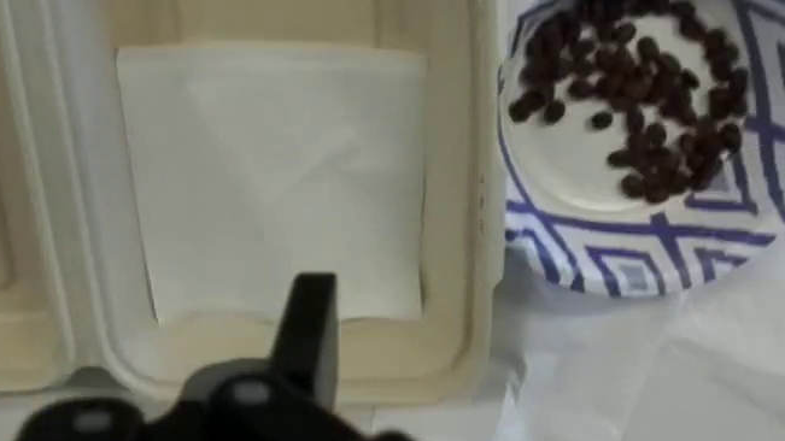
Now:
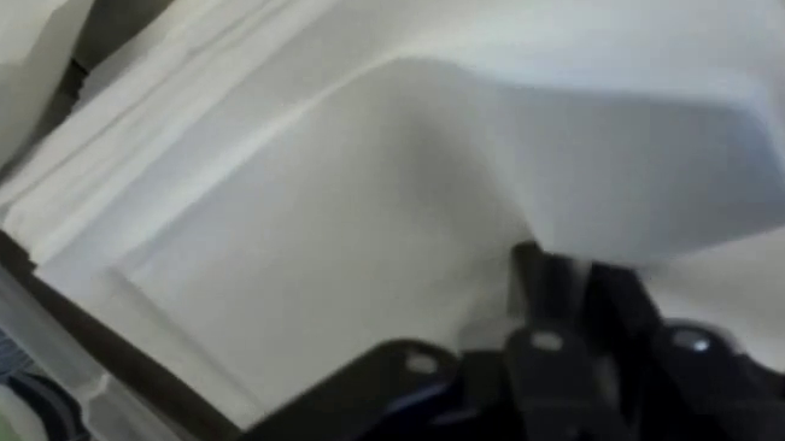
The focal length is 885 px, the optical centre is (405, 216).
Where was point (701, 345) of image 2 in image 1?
on the gripper
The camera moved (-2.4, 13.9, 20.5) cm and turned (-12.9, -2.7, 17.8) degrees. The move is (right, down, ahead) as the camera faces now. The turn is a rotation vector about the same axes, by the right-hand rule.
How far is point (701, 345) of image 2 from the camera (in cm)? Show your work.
Match in image 1: it moves with the camera, so can't triangulate
Estimated depth ~ 12.7 cm
